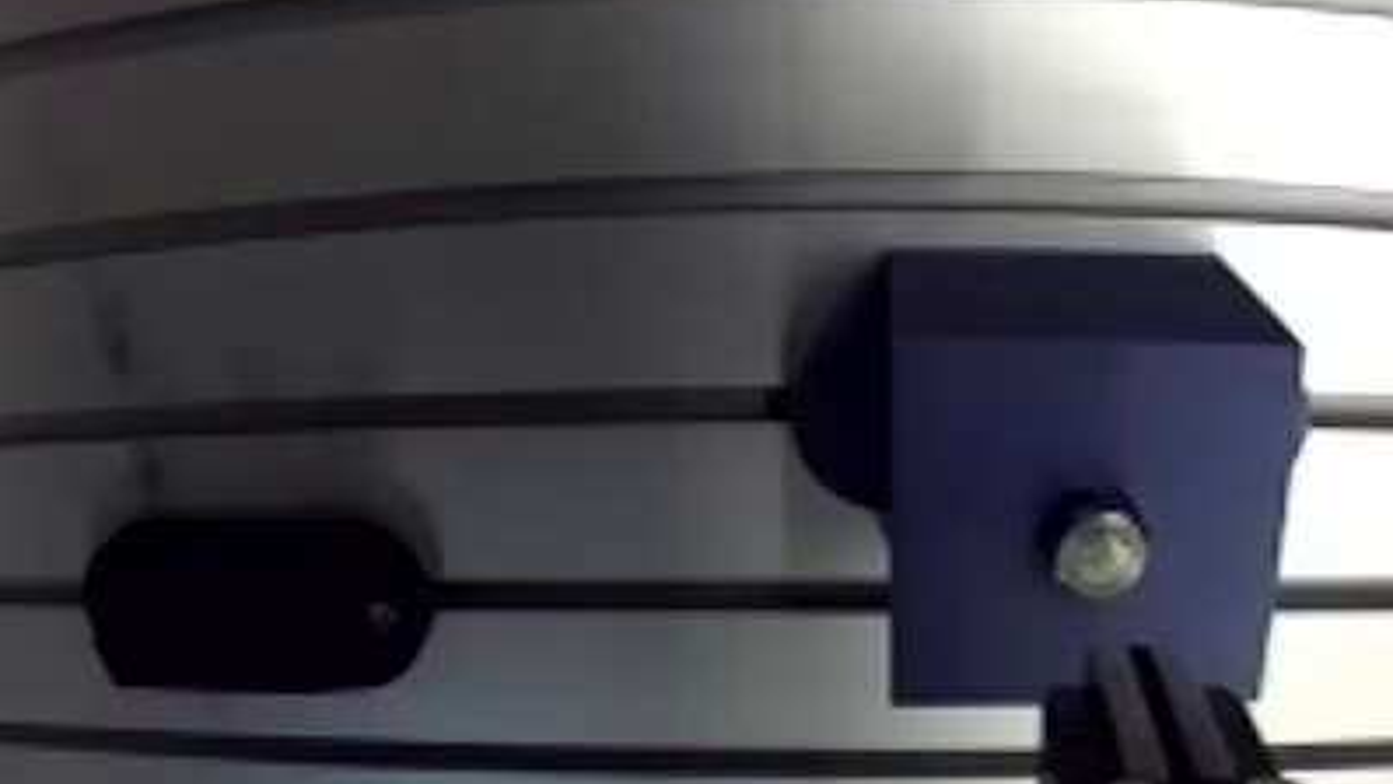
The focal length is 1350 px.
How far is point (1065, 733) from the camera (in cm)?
16.3
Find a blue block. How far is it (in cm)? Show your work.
Location: (1090, 365)
Edges: (890, 477), (1286, 477)
Size in pixels = 1286 - 890 = 396 px
True size ≈ 7.3 cm
Depth = focal length · true size / size in pixels = 1350 · 7.3 / 396 = 24.9 cm
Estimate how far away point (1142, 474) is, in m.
0.241
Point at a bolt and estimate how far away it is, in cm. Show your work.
Location: (1100, 544)
Edges: (1055, 554), (1146, 554)
Size in pixels = 1146 - 1055 = 91 px
True size ≈ 1.7 cm
Depth = focal length · true size / size in pixels = 1350 · 1.7 / 91 = 25.2 cm
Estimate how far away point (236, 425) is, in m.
0.313
